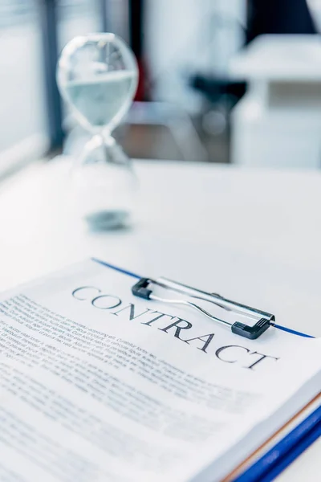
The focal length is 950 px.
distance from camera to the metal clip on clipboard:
69 cm
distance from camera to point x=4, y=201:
94 cm
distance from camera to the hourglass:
83 cm
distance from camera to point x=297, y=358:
63 cm
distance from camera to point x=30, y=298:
70 cm
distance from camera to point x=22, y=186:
99 cm
